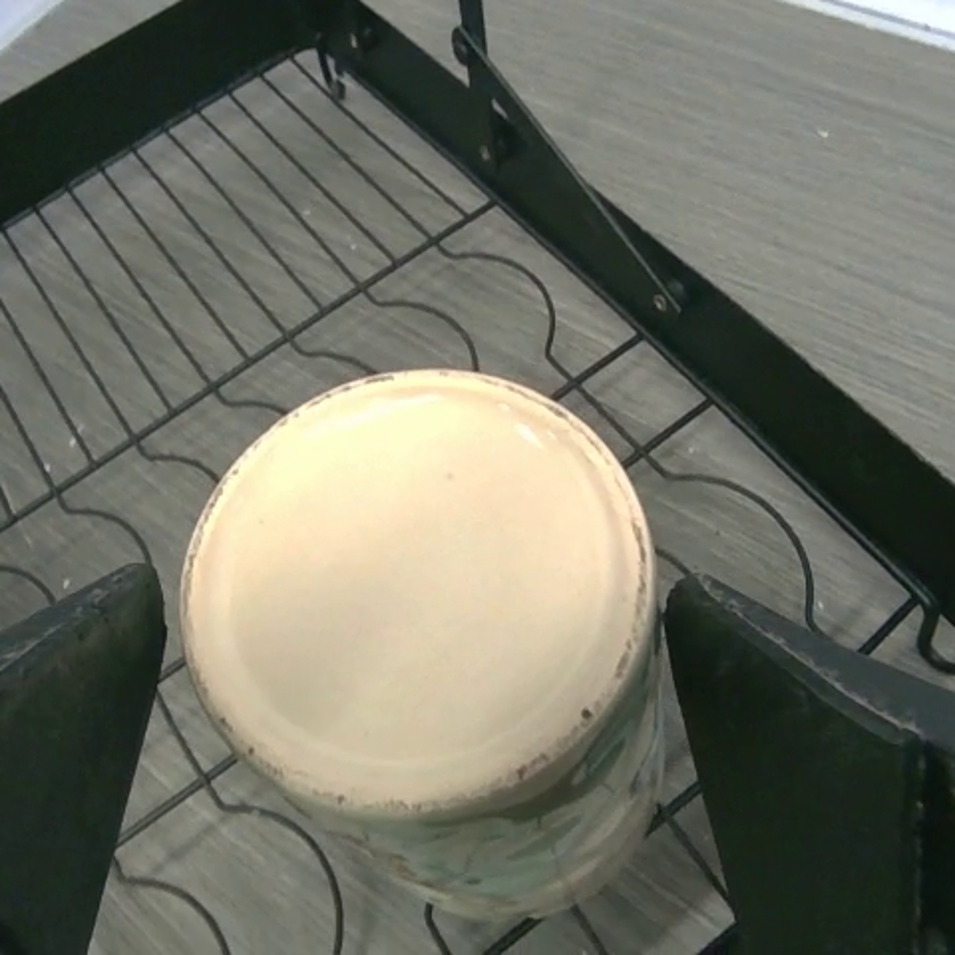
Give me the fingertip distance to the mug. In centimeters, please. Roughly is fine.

3 cm

